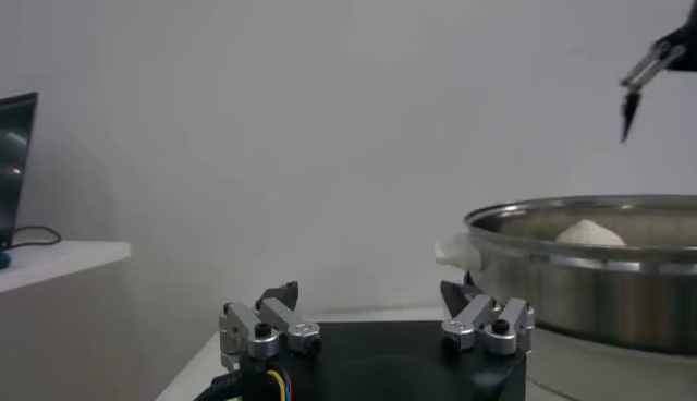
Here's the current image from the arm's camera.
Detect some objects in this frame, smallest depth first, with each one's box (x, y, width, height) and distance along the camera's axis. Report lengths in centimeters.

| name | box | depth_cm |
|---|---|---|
| stainless steel steamer pot | [465, 195, 232, 160] | 23.9 |
| white electric cooker base | [528, 329, 169, 72] | 27.4 |
| white shelf | [0, 241, 131, 52] | 40.0 |
| white steamed bun | [555, 219, 71, 27] | 41.3 |
| black monitor | [0, 93, 38, 157] | 60.3 |

